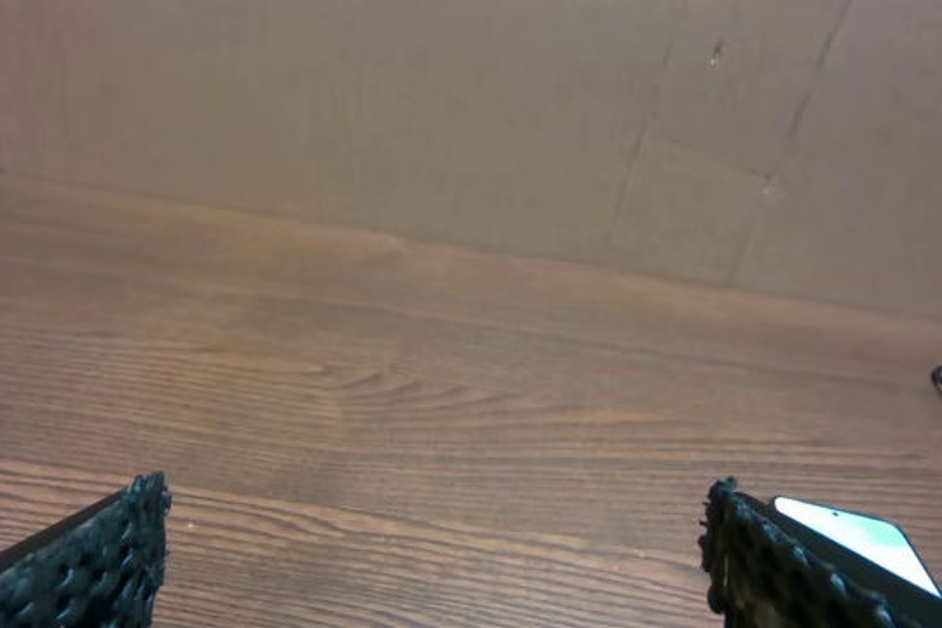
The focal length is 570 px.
The phone seen at column 864, row 532 lies to the gripper's right.
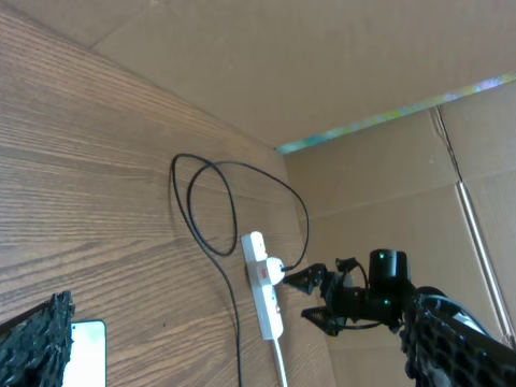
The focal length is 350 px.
The phone seen at column 85, row 367 lies to the gripper's left.
